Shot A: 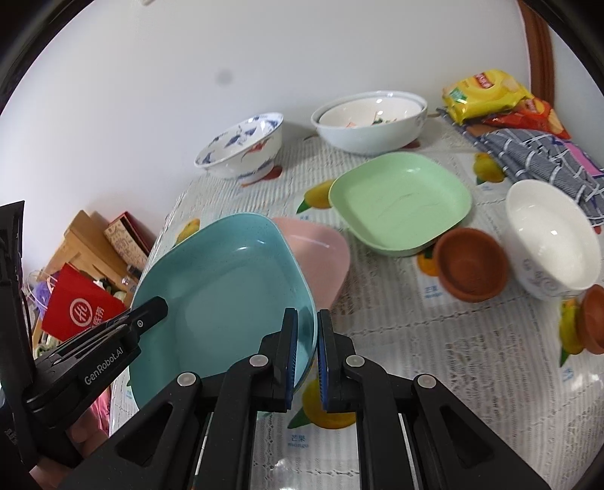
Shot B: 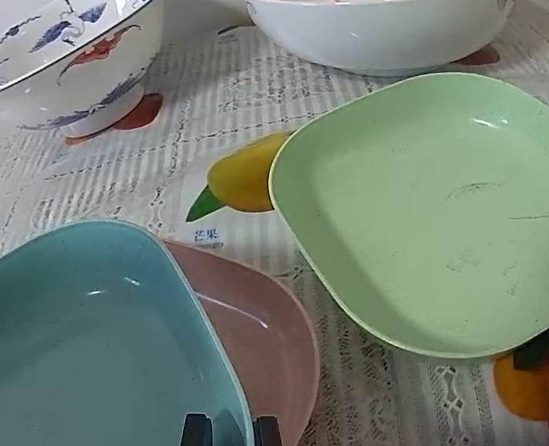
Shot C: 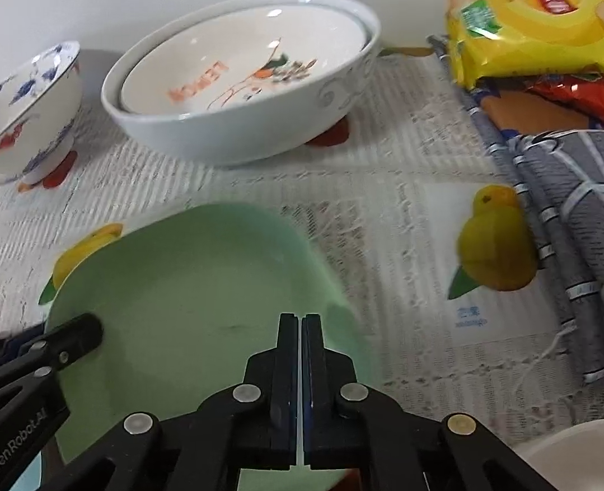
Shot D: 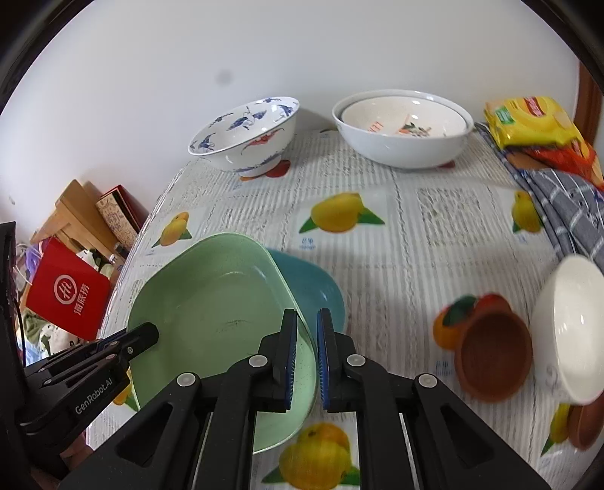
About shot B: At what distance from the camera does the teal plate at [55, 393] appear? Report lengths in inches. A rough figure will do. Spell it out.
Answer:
Six inches
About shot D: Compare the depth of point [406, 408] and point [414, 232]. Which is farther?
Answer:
Point [414, 232]
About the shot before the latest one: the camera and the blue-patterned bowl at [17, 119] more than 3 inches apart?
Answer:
Yes
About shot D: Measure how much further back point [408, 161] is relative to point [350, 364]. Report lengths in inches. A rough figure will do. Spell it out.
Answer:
Six inches
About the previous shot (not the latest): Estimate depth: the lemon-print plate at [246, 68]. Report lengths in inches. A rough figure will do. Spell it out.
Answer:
Eleven inches
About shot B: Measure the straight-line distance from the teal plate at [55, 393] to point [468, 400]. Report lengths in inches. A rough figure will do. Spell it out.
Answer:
Six inches
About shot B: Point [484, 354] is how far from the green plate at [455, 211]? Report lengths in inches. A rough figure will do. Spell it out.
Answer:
Three inches
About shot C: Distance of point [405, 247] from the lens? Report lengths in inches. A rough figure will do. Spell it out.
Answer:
Seven inches
